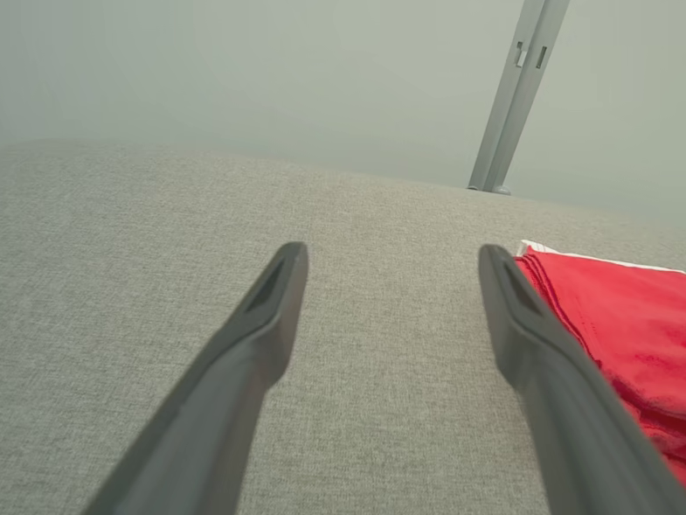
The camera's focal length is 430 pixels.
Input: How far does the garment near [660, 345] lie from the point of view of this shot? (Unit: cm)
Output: 21.8 centimeters
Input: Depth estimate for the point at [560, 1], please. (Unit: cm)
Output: 61.6 centimeters
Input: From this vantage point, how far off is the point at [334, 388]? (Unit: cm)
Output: 23.0 centimeters
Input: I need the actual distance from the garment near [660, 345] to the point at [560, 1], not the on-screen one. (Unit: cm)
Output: 62.8 centimeters
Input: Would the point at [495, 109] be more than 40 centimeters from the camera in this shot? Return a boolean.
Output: true
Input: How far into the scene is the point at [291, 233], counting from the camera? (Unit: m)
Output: 0.337 meters
